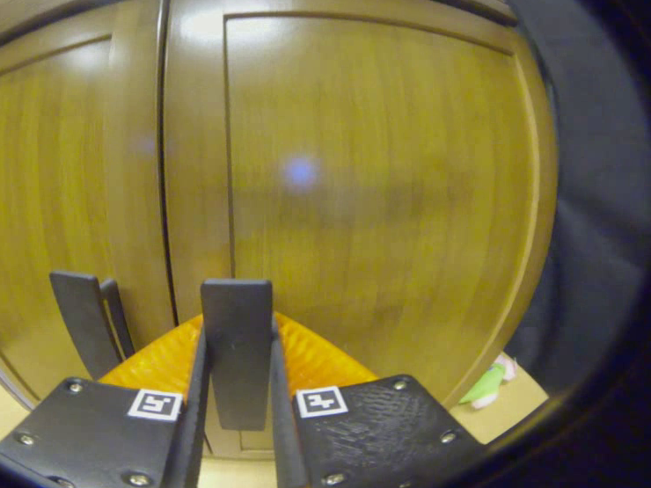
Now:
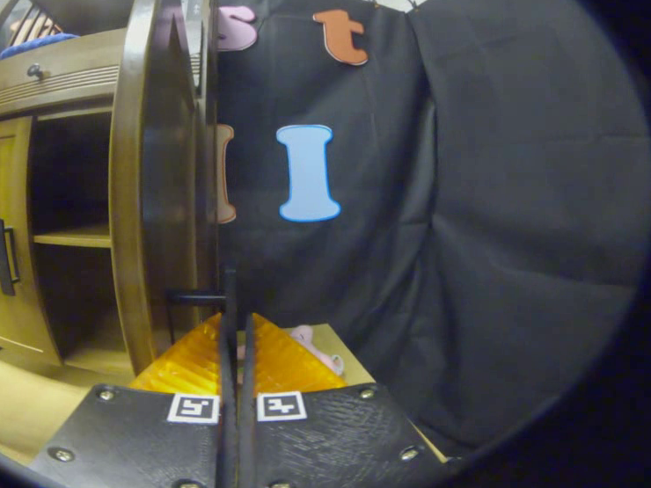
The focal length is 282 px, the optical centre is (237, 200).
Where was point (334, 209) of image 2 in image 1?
hidden
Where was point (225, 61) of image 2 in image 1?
hidden
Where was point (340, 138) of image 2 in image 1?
hidden
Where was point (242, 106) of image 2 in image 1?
hidden
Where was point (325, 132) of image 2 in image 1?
hidden
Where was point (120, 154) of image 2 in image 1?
moved
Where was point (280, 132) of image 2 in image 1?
hidden
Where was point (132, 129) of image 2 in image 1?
moved
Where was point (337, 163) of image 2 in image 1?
hidden
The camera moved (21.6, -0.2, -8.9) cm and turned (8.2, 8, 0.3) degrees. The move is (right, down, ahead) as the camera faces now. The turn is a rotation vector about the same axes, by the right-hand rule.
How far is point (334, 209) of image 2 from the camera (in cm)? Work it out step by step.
In image 1: hidden, so can't triangulate
Estimated depth ≈ 81.0 cm
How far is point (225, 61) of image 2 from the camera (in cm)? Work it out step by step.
In image 1: hidden, so can't triangulate
Estimated depth ≈ 80.7 cm
